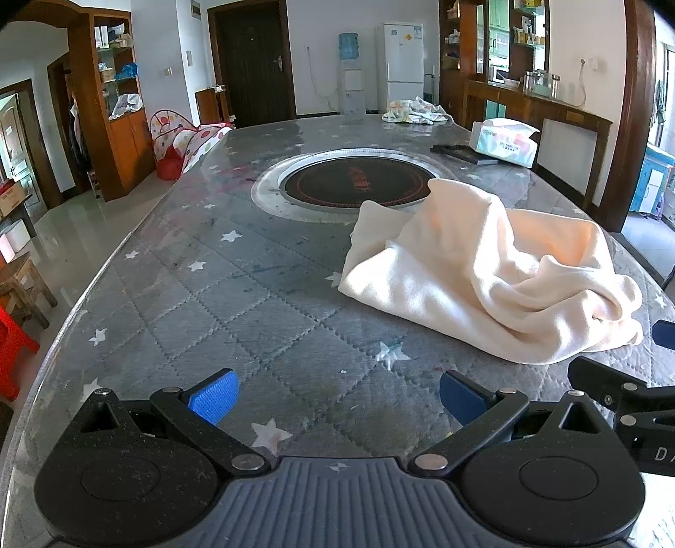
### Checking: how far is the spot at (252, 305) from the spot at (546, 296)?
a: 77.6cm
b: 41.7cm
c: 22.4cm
c: 22.4cm

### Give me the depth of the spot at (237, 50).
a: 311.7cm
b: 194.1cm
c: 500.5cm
a: 311.7cm

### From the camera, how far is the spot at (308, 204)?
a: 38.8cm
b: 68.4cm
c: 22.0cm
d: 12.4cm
a: 38.8cm

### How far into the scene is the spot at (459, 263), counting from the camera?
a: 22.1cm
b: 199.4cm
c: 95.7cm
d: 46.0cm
a: 22.1cm

